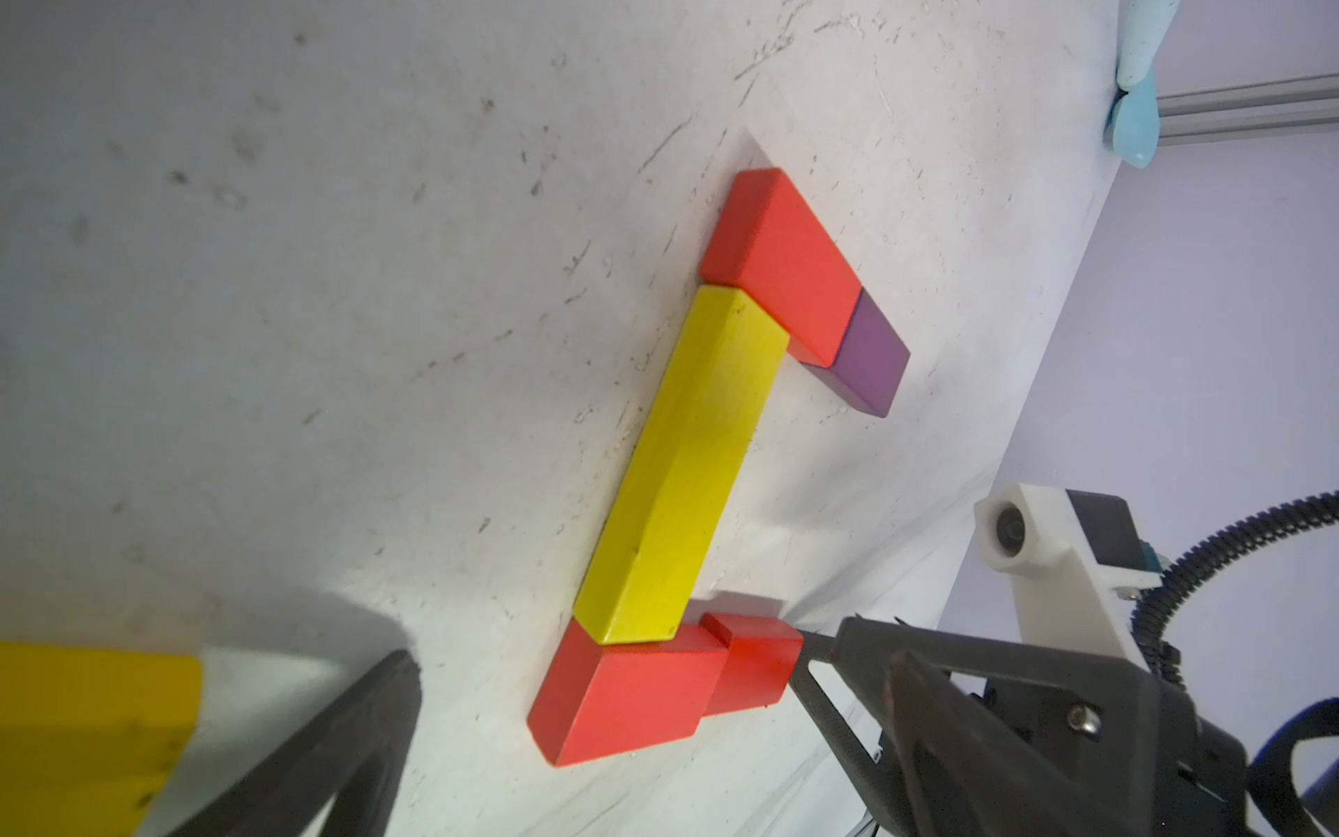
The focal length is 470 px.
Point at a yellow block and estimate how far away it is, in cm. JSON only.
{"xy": [681, 475], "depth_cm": 11.9}
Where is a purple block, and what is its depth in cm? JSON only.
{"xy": [862, 376], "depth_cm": 17.3}
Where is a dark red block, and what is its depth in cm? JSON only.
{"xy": [621, 699], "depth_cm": 12.5}
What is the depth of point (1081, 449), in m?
0.457
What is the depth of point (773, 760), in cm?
25.8
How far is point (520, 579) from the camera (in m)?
0.112
